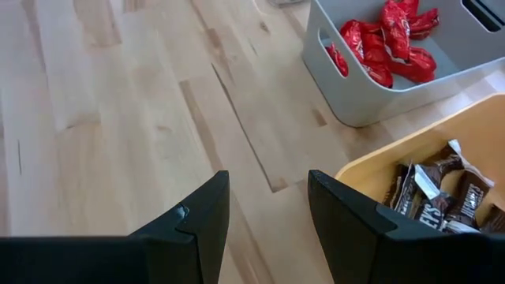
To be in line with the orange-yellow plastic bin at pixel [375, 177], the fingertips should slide 110 millimetres right.
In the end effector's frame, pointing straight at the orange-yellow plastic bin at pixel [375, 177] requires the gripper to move down.
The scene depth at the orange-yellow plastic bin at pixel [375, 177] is 248 millimetres.
